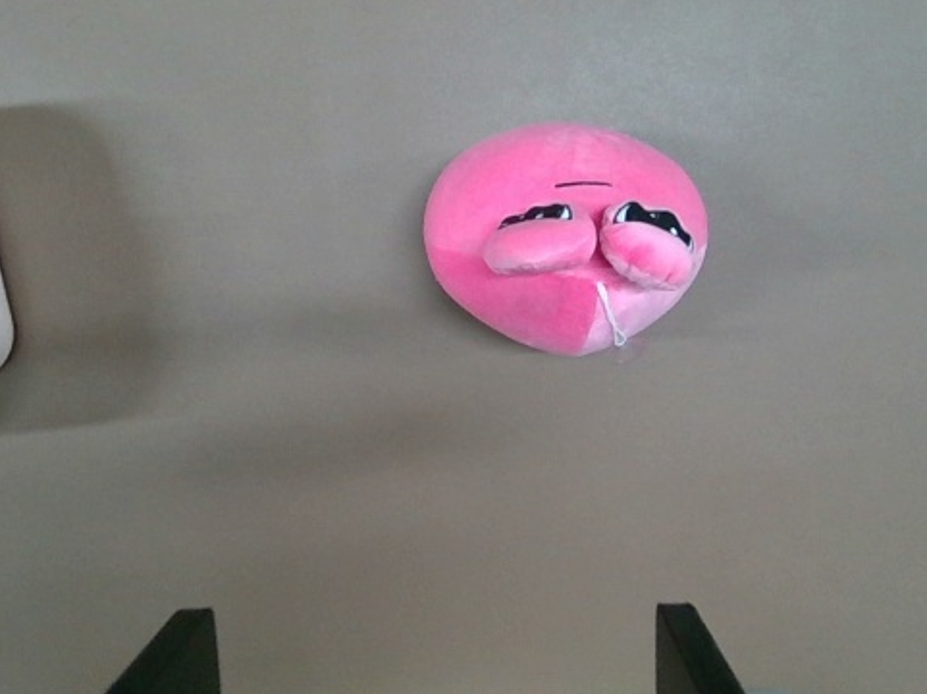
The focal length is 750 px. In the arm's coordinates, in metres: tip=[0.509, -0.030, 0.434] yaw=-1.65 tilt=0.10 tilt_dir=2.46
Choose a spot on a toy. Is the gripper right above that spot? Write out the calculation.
Toy: pixel (567, 238)
Where the gripper would land: (495, 331)
Gap right in the picture ≈ 0.042 m
Gap up in the picture ≈ 0.069 m
Picture right, in the arm's axes = (cos(yaw), sin(yaw)) = (cos(-1.65), sin(-1.65)) = (-0.079, -0.997)
Picture up, in the arm's axes = (-sin(yaw), cos(yaw)) = (0.997, -0.079)
Move = gap right * picture right + gap up * picture up = 0.042 * (-0.079, -0.997) + 0.069 * (0.997, -0.079) = (0.065, -0.047) m
New position = tip + move = (0.509, -0.030) + (0.065, -0.047) = (0.574, -0.077) m
Length of the move = sqrt(0.065^2 + (-0.047)^2) = 0.080 m
Lined up (within 0.02 m)? 0.080 >= 0.02, so no
